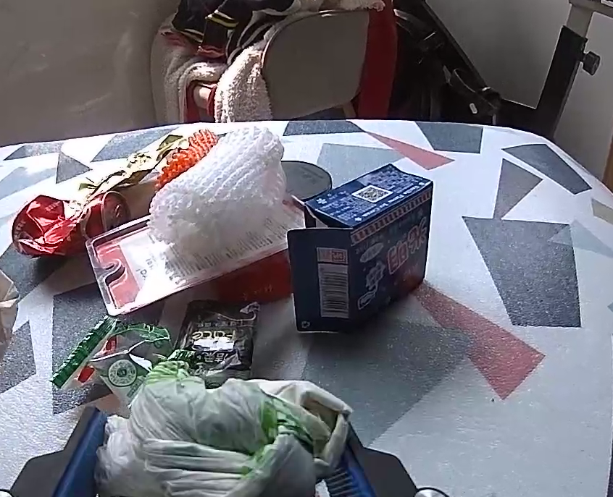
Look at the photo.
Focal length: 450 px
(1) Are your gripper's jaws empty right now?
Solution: No, they have a crumpled plastic bag between them.
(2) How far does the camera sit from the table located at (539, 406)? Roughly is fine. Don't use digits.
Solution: Two hundred thirty-one millimetres.
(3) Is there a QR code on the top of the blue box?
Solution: Yes, there is.
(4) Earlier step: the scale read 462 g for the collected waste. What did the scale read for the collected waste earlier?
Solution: The scale read 462 g.
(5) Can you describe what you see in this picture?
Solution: Your gripper is holding a crumpled white and green plastic bag over a patterned table scattered with packaging, including a blue box, foam netting, a crushed red can and wrappers, with a chair behind it.
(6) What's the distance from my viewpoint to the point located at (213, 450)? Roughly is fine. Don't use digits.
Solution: Eighty millimetres.
